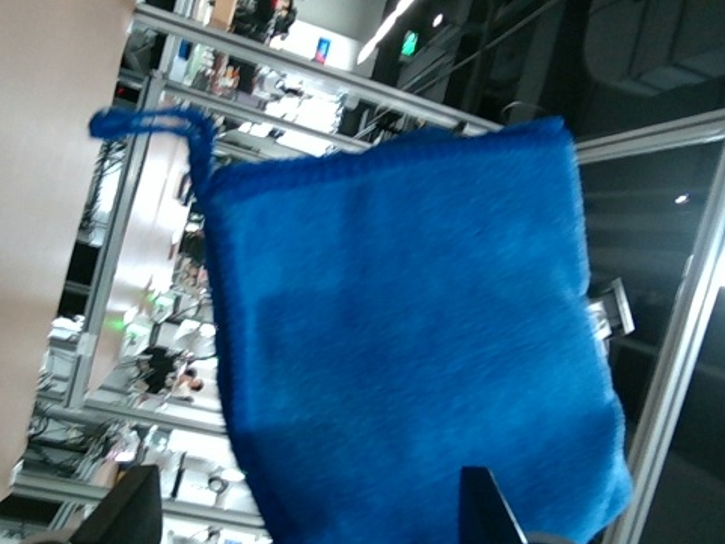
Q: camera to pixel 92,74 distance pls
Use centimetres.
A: 117.6 centimetres, roughly.
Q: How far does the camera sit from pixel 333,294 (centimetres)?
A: Roughly 17.9 centimetres from the viewpoint.
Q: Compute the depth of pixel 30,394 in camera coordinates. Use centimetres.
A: It's 134.3 centimetres away.
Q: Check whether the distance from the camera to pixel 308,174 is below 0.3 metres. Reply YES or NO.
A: YES.
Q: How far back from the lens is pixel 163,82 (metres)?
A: Roughly 1.835 metres.
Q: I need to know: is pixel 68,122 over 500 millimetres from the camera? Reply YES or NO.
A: YES.
